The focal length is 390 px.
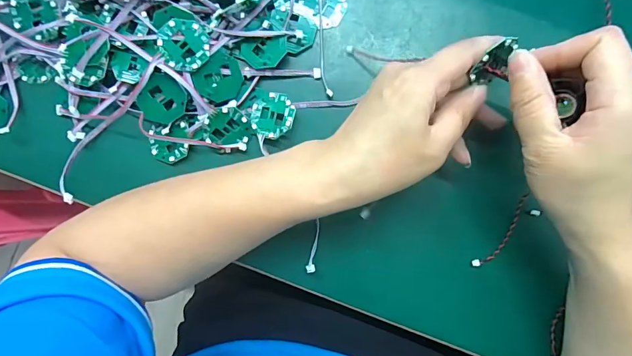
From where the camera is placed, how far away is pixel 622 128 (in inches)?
7.33

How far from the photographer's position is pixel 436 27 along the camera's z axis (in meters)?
0.291

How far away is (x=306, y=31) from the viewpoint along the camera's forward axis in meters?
0.289

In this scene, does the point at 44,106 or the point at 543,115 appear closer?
the point at 543,115

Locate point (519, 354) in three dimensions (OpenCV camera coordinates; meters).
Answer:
(0.153, 0.132, 0.294)

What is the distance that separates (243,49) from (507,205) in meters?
0.228

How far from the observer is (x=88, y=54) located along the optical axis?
0.891 feet

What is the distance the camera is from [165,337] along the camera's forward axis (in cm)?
44.1

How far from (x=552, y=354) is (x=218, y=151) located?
291mm

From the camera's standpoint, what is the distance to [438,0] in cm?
28.8

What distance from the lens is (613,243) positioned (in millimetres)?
204

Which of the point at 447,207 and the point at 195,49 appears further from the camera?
the point at 447,207

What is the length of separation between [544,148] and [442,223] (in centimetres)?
11.4

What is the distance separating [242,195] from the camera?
0.232m

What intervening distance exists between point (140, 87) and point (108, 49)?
37mm

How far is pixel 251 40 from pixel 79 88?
5.24 inches

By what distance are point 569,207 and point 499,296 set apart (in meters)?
0.119

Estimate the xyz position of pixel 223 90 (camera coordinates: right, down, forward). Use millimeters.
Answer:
(-69, -65, 290)

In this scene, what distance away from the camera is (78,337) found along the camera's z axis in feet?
0.644

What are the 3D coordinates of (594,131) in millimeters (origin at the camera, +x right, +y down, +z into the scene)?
(137, -23, 191)

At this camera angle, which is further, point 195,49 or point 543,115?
point 195,49
